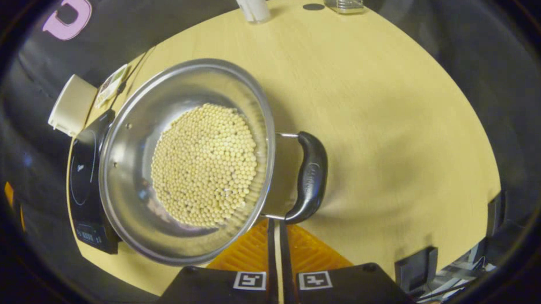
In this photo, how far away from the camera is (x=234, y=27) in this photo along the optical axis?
0.35m

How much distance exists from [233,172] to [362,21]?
0.43 m

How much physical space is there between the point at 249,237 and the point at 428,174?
216mm

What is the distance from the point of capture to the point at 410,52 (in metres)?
0.22

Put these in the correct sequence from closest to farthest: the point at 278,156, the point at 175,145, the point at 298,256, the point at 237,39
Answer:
the point at 298,256 < the point at 278,156 < the point at 175,145 < the point at 237,39

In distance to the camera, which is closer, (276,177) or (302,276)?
(302,276)

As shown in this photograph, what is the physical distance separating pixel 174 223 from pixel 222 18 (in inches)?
22.82

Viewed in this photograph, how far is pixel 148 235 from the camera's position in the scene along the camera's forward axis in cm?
18.0

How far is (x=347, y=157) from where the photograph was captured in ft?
0.65

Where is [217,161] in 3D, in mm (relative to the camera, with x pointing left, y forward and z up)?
(67, 228, -14)

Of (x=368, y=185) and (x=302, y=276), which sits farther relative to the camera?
(x=368, y=185)

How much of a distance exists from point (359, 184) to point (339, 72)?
0.597ft

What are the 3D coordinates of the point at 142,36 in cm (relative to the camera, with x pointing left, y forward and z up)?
(42.6, 37.8, 42.1)

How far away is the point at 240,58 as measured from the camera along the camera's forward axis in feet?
0.98

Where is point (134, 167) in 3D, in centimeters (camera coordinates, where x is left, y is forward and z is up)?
(22.0, 24.0, -3.0)

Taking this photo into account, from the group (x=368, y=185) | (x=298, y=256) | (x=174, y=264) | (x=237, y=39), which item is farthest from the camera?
(x=237, y=39)

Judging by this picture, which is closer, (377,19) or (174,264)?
(174,264)

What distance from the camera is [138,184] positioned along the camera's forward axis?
23.7 centimetres

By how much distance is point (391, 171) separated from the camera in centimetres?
18.1

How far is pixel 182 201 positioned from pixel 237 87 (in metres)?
0.18

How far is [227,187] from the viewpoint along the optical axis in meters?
0.21

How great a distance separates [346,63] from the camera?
0.24 meters

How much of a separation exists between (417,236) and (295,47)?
37.4 centimetres
